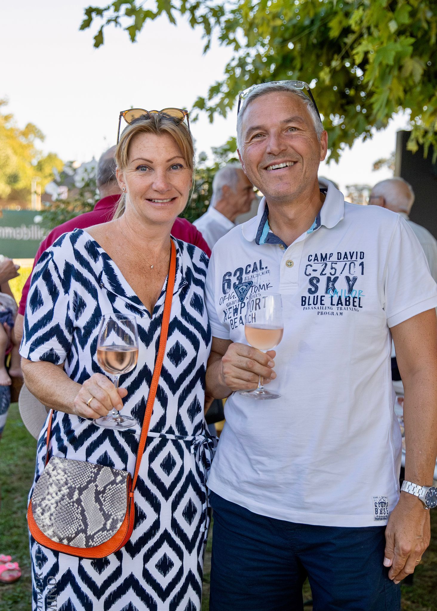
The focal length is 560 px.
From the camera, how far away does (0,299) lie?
411 cm

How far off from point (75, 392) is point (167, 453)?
1.30 feet

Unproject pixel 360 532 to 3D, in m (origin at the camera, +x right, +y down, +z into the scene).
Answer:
(0.43, 0.69, 1.71)

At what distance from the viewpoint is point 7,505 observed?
508 cm

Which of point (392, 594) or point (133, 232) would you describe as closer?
point (392, 594)

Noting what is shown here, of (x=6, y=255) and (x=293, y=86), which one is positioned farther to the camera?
(x=6, y=255)

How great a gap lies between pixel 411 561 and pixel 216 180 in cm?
462

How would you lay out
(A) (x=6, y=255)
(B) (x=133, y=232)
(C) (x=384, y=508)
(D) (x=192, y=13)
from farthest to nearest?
(A) (x=6, y=255)
(D) (x=192, y=13)
(B) (x=133, y=232)
(C) (x=384, y=508)

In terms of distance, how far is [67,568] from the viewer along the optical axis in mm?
1773

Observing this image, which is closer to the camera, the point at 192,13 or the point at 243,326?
the point at 243,326

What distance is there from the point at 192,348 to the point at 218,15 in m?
4.26

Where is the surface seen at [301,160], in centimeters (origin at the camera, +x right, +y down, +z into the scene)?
(29, -51, 196)

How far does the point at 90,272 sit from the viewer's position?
190 cm

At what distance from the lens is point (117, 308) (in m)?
1.88

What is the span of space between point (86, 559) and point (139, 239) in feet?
3.59

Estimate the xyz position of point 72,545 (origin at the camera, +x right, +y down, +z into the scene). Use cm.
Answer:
(-45, 73, 171)

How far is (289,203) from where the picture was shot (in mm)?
1952

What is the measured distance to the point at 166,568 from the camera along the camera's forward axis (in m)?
1.84

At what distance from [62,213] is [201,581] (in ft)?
18.4

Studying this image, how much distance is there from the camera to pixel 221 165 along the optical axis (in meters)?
6.92

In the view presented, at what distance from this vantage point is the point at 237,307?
1983 mm

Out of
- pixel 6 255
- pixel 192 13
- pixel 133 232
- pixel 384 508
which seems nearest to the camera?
pixel 384 508

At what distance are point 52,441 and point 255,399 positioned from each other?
27.5 inches
